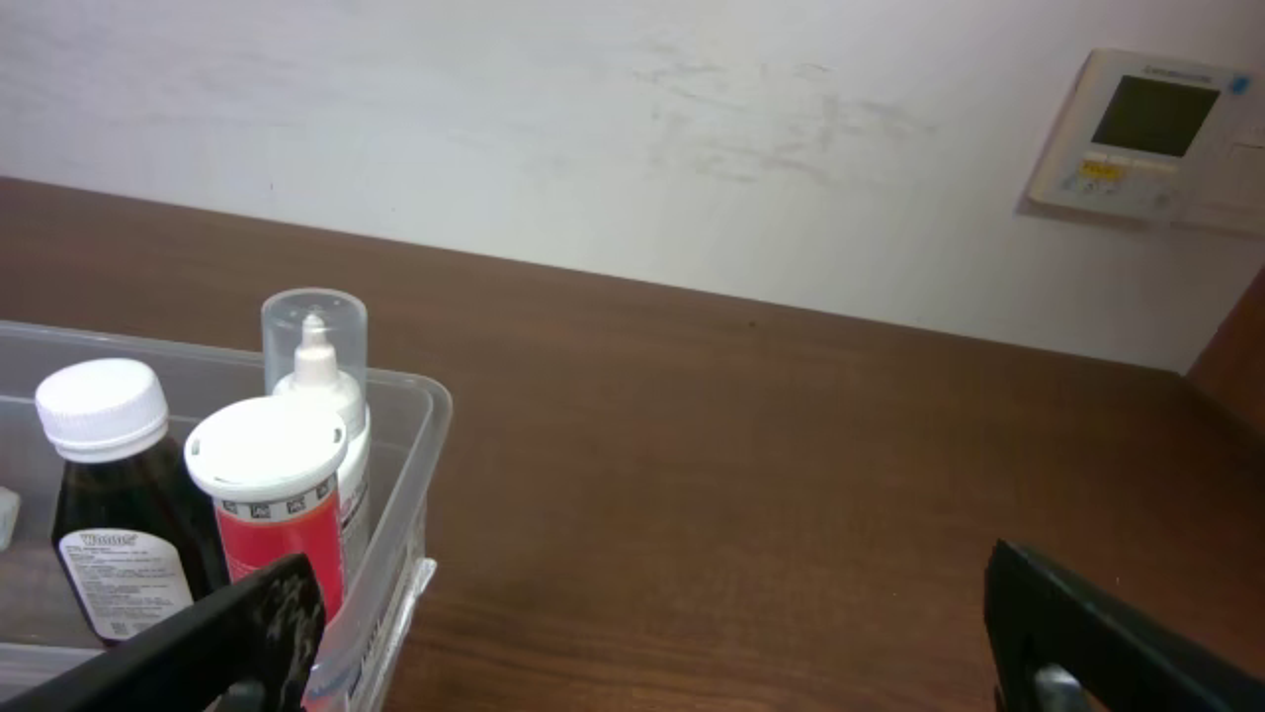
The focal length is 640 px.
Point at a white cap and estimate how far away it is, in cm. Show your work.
Pixel: (99, 398)
Edges: (87, 363), (119, 460)
Size in the image = sqrt((119 - 87)**2 + (460 - 363)**2) = 102 px
Real size ~ 3.3 cm
Depth = focal length * real size / size in the image = 640 * 3.3 / 102 = 20.7 cm
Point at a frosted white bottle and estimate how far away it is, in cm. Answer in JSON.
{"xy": [323, 384], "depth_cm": 20.2}
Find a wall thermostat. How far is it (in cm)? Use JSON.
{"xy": [1149, 117], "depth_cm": 51.1}
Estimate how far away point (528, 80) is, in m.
0.541
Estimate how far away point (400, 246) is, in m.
0.608
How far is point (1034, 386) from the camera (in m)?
0.559
